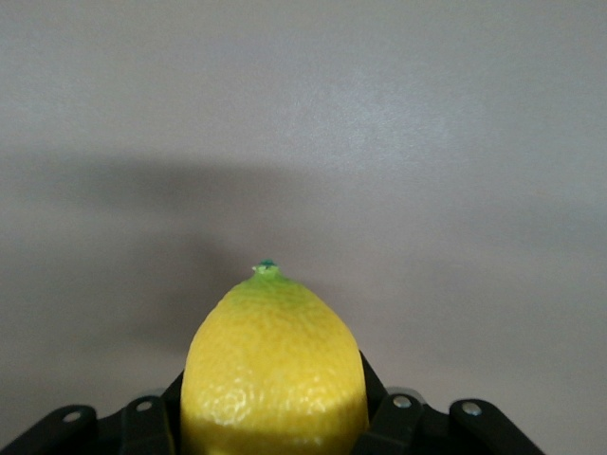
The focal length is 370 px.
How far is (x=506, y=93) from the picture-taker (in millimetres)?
237

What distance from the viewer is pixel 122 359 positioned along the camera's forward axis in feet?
0.851

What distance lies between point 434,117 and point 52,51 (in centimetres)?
23.9

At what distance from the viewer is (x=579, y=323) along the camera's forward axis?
27.1 cm

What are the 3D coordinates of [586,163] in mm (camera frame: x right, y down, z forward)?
(192, -45, 248)

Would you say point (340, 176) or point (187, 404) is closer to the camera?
point (187, 404)

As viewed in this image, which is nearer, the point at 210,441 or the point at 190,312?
the point at 210,441

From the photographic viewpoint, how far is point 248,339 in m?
0.104

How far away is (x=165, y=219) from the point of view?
242mm

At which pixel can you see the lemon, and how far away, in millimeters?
(276,370), 99 millimeters

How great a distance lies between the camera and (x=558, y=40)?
232mm

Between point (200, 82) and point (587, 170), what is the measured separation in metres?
0.264

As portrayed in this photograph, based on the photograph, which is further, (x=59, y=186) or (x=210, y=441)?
(x=59, y=186)

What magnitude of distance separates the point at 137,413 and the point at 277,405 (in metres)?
0.045

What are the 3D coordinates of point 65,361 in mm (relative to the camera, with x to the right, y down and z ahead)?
(-170, 94, 258)

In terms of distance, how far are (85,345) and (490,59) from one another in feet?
1.095

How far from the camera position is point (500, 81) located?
0.771ft

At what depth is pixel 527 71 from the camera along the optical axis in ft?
0.770
